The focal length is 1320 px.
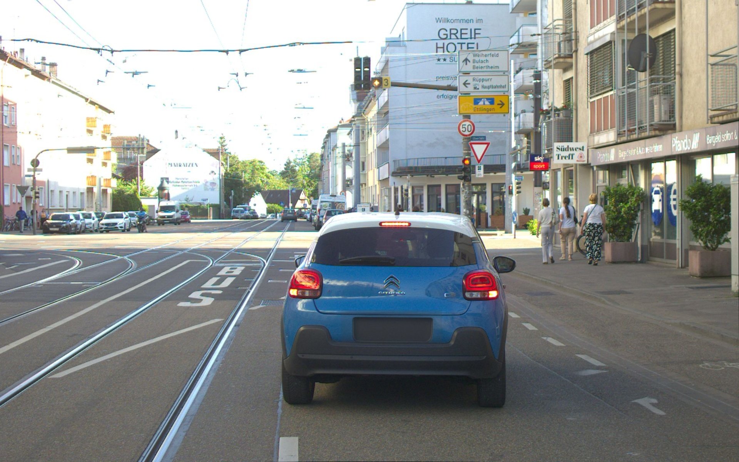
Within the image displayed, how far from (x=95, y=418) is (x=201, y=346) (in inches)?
187

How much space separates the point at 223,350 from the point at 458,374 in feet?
17.3

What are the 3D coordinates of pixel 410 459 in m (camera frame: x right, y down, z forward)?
(0.27, 1.41, 8.07)

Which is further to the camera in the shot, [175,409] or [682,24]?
[682,24]

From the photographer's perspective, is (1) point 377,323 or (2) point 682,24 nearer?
(1) point 377,323

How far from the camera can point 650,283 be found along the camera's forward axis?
24160 millimetres

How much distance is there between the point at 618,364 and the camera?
13150 millimetres

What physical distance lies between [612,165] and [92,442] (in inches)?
1105

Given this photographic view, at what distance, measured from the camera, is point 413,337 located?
9.21 metres

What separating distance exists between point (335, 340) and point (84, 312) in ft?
34.1

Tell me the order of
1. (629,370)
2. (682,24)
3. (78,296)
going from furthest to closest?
(682,24)
(78,296)
(629,370)

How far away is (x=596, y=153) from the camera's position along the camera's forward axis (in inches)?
1489

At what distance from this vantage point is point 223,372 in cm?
1205

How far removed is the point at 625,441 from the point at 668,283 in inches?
613

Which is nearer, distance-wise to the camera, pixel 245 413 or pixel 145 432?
pixel 145 432

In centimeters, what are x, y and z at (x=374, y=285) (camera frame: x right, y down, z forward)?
(5, 41, 933)

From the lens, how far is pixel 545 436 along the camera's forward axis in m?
8.80

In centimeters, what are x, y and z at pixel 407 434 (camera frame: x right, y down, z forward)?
(27, 139, 888)

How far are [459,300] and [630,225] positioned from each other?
76.0 feet

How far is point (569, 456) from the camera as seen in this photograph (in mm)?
8217

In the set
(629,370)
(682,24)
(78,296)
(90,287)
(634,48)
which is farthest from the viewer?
(634,48)

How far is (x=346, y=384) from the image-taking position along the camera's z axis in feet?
33.2

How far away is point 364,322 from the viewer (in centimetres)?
930
